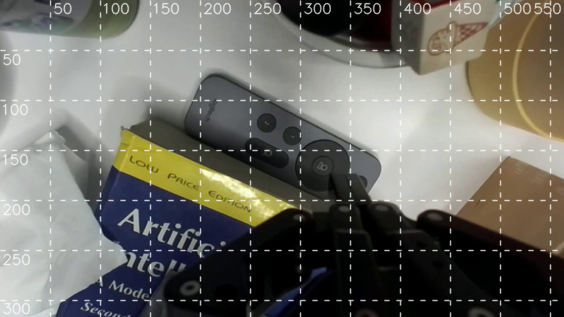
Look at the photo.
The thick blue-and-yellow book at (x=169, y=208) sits 8 inches from the camera.
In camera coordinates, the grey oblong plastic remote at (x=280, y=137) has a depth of 9 inches.
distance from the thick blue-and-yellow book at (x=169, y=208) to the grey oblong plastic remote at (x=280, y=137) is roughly 3 inches
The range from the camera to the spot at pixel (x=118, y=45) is 8 inches.
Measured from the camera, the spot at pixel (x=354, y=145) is 9 inches away.
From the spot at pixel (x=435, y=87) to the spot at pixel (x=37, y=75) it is 10 inches.
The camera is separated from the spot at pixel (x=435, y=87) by 9 inches.
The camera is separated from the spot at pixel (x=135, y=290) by 8 inches.
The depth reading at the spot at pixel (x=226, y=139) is 9 inches.
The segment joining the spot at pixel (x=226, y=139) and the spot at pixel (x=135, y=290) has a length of 5 inches.
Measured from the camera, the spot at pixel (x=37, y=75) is 8 inches away.
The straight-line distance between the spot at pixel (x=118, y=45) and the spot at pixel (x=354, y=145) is 7 inches.
